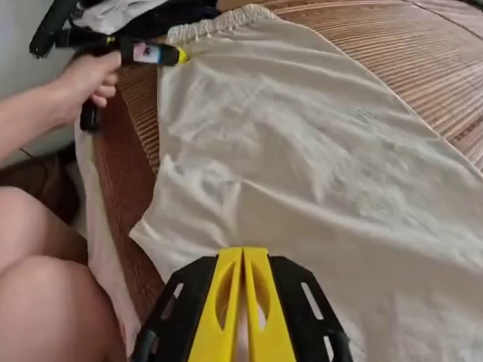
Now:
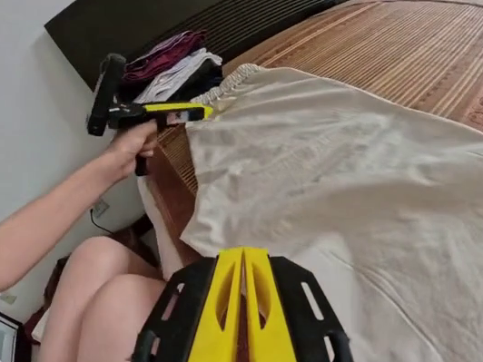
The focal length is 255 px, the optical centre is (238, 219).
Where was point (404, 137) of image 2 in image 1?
[442, 185]
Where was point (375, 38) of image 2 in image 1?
[406, 39]
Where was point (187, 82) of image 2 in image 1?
[173, 0]
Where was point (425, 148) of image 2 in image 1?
[463, 211]
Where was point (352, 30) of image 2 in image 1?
[380, 18]
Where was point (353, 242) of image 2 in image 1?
[374, 317]
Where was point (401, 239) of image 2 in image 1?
[425, 327]
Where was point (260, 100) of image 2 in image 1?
[266, 55]
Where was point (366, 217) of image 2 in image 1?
[393, 285]
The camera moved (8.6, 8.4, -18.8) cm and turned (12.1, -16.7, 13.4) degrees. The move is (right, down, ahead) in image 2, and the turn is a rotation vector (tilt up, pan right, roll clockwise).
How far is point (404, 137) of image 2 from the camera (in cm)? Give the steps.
In image 1: (442, 185)
Lens distortion: too large to triangulate
Depth ≈ 44.9 cm
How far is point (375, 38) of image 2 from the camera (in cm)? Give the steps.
In image 1: (406, 39)
Lens distortion: too large to triangulate
Depth ≈ 84.7 cm
